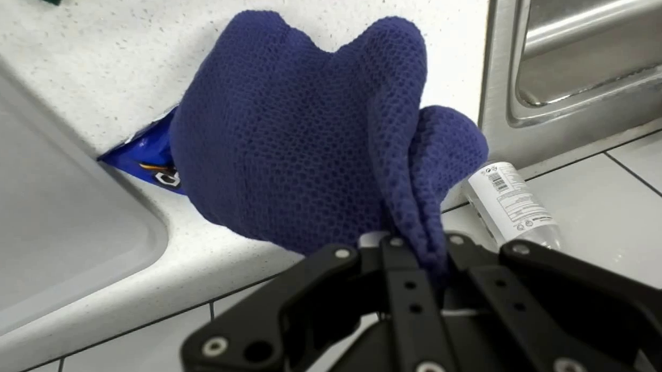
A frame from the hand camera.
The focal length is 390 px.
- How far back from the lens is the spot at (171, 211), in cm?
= 41.1
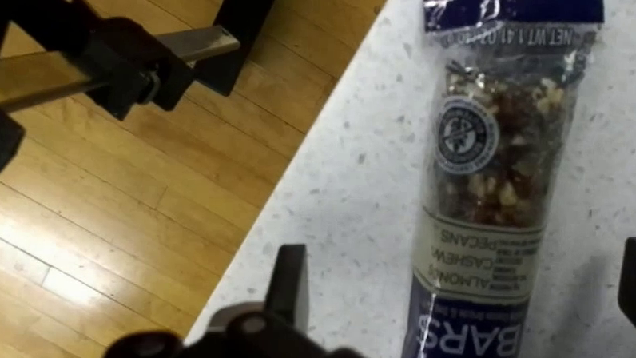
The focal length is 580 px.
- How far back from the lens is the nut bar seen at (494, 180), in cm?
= 15.0
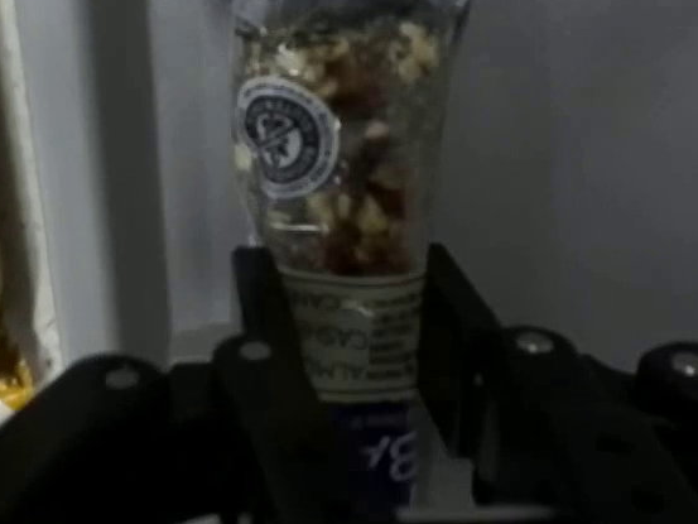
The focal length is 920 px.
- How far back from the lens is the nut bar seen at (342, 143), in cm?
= 14.4
